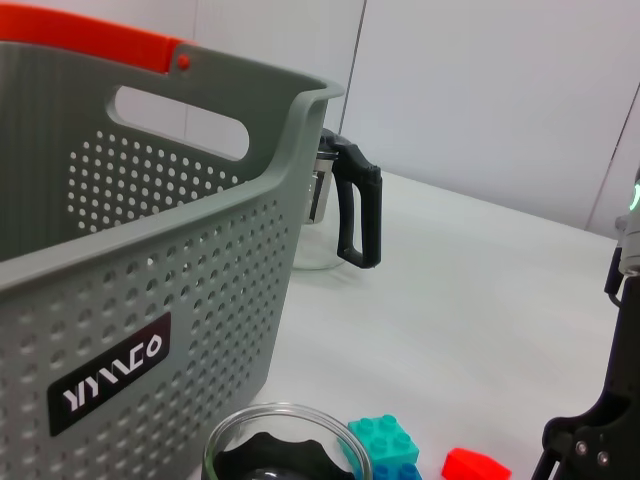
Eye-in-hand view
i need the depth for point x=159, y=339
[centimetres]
23.7 cm
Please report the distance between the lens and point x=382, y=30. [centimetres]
91.3 cm
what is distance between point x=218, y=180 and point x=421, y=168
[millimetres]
612 mm
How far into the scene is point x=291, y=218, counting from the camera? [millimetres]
324 mm
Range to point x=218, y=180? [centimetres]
40.0 cm
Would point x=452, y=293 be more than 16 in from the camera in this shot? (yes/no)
yes
